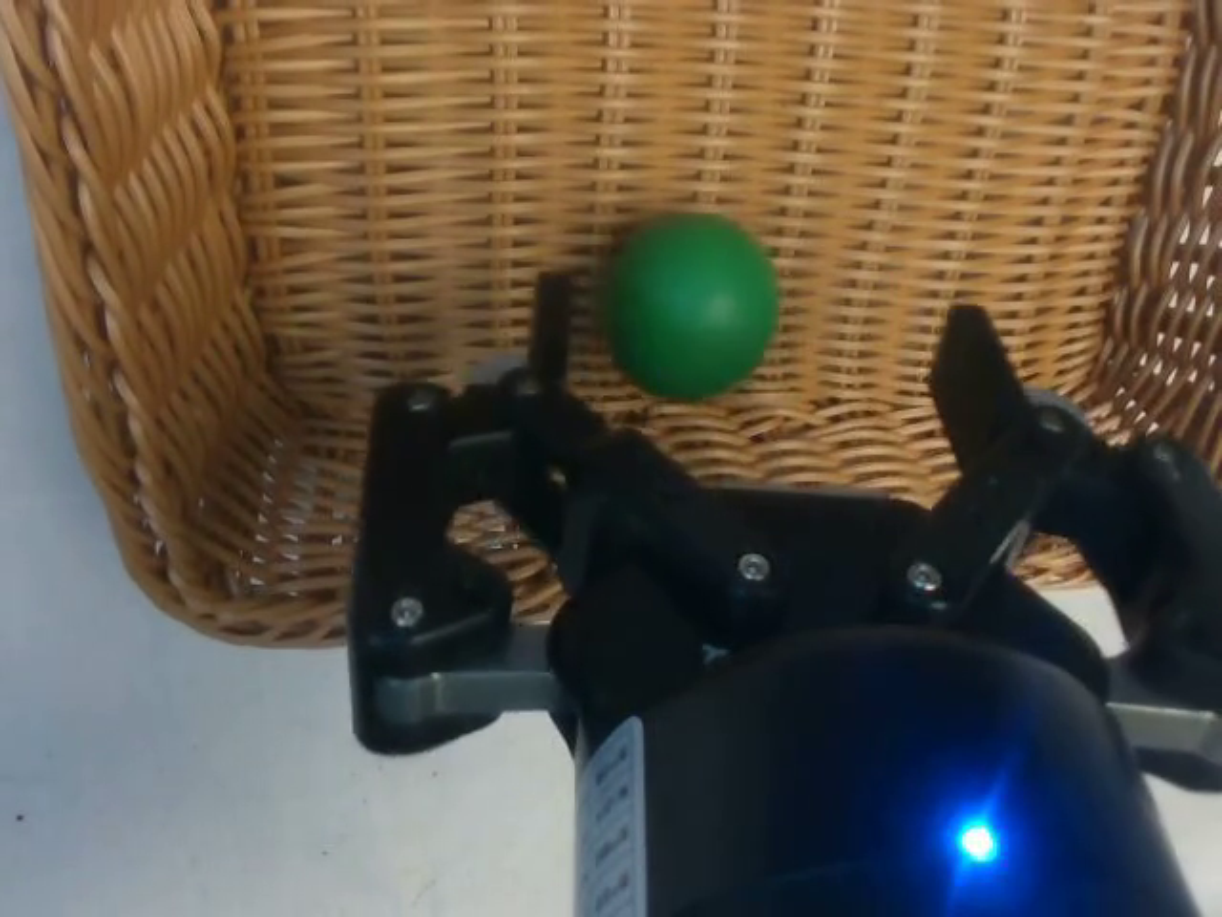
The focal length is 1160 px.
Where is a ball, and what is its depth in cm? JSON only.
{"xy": [690, 287], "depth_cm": 27.1}
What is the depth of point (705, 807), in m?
0.11
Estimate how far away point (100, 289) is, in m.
0.22
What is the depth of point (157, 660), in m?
0.35
